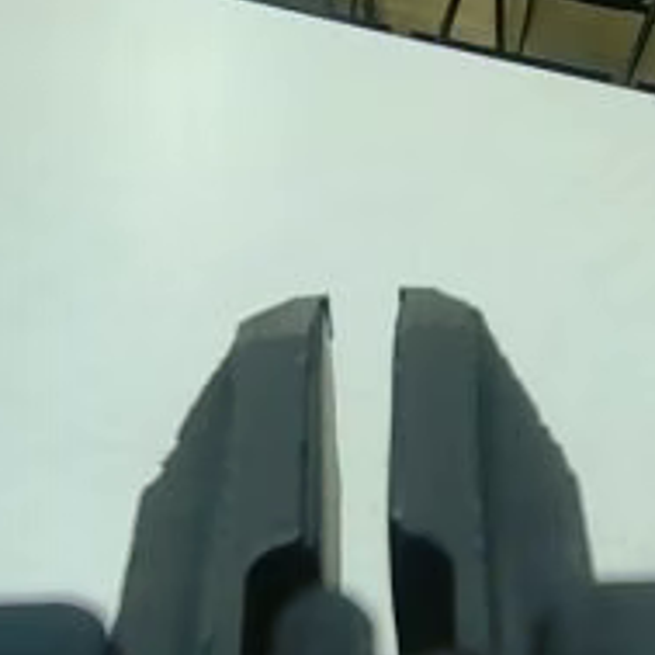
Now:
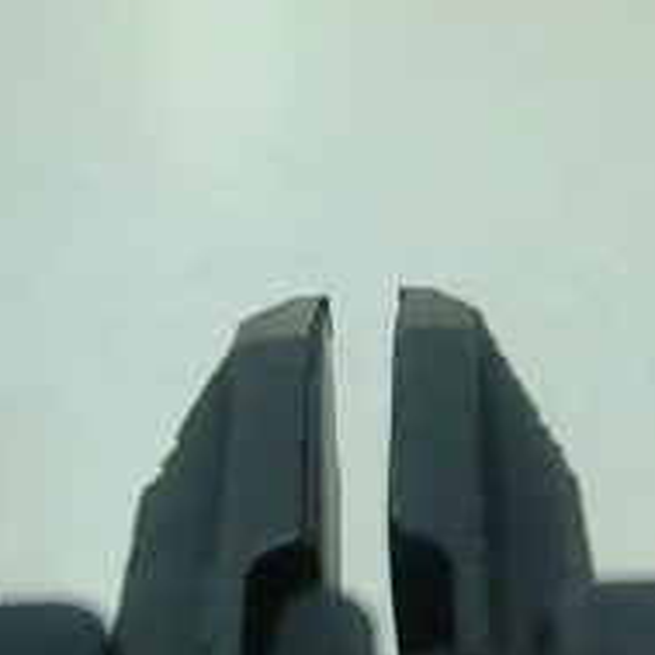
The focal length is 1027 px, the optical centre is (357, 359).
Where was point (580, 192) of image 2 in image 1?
[550, 345]
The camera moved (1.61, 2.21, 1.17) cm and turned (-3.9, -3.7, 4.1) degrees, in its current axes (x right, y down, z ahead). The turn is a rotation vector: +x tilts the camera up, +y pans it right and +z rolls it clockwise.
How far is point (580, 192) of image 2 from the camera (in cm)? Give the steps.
Same point in image 1: (550, 345)
Lens distortion: small
Corrected for the turn = (550, 345) rotated by (3.9, 3.7, -4.1) degrees = (616, 258)
Disparity in y = 258 - 192 = 66 px
Pixels from centre = 258 - 359 = -101 px
Depth = (focal length * move down - pixels from centre * move ahead) / disparity = (1027 * 2.21 - (-101) * 1.17) / 66 = (2269.67 - (-118.17)) / 66 = 2387.84 / 66 = 36.2 cm
